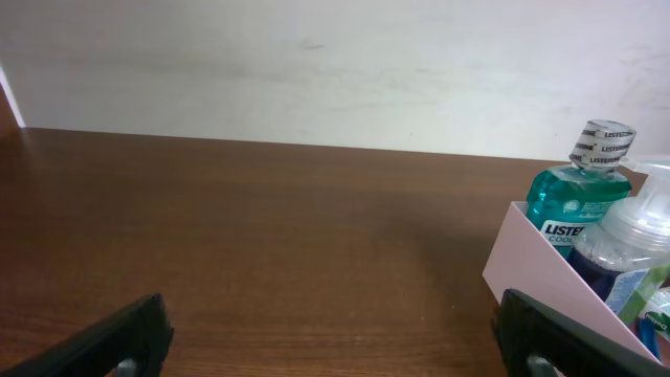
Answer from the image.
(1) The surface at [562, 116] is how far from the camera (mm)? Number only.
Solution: 599
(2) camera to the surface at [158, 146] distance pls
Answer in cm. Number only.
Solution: 58.7
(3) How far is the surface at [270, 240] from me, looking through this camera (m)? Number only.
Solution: 0.389
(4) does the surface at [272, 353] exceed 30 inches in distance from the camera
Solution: No.
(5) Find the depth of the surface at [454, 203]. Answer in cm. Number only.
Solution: 48.7
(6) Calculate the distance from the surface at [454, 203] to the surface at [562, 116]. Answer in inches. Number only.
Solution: 11.7
